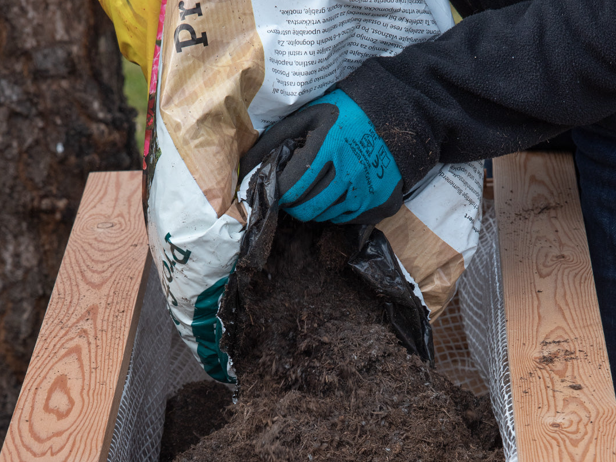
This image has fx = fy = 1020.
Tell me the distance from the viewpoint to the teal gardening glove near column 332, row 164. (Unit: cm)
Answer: 87.3cm from the camera.
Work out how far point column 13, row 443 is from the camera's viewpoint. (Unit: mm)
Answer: The depth is 845mm.
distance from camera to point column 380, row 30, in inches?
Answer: It's roughly 36.3in from the lens.
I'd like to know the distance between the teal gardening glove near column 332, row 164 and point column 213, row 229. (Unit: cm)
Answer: Close to 11.6cm.
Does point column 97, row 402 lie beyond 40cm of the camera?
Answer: Yes.
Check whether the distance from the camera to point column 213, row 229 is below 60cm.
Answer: No.
